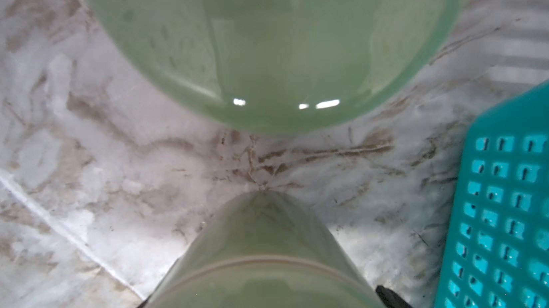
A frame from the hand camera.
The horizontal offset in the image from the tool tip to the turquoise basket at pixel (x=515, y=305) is ninety-six millimetres right.
